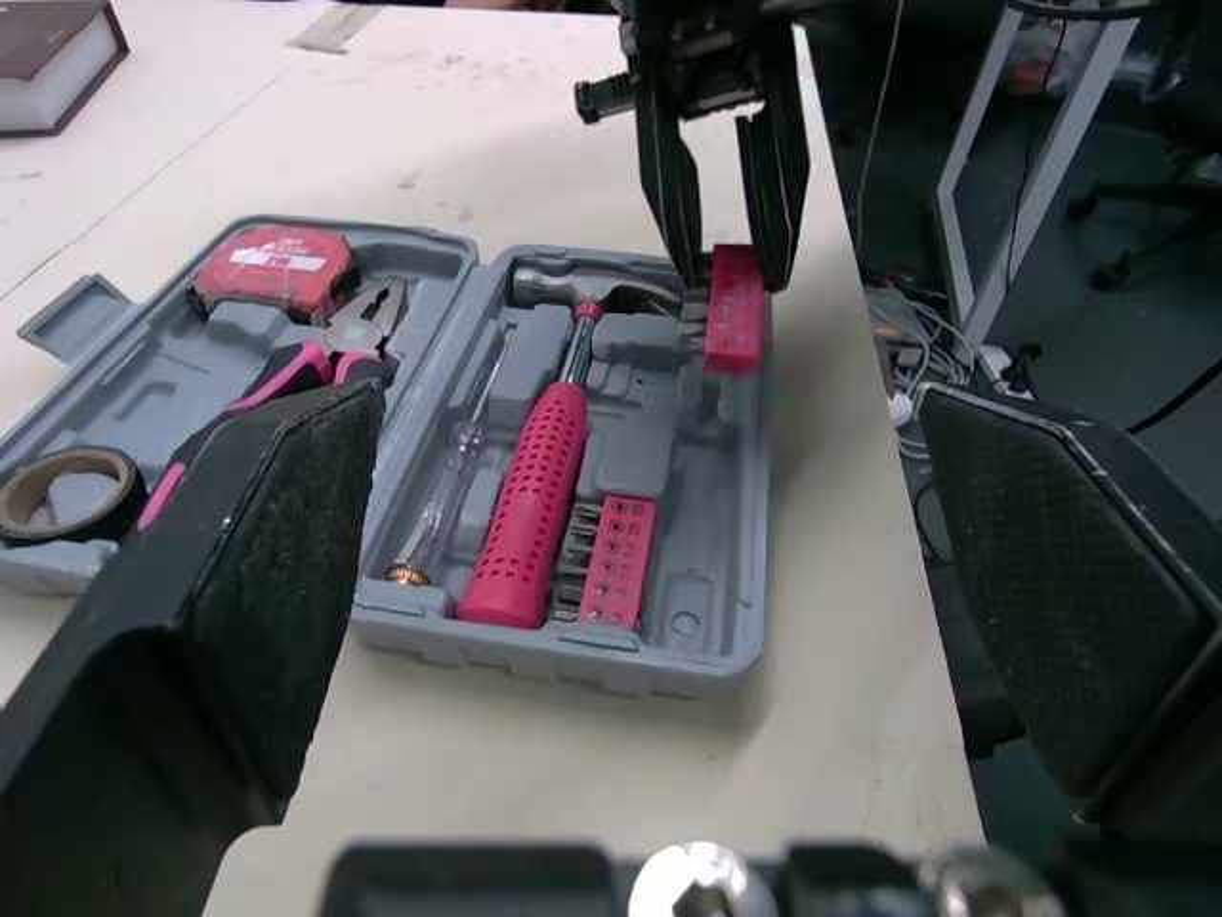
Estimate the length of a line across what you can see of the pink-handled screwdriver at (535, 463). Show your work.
Real size ≈ 2.2 cm
Endpoints: (513, 455), (576, 479)
Size in the image = √((576 - 513)² + (479 - 455)²) = 67 px
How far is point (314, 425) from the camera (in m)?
0.08
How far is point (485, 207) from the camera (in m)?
0.41
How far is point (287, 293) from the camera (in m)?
0.31
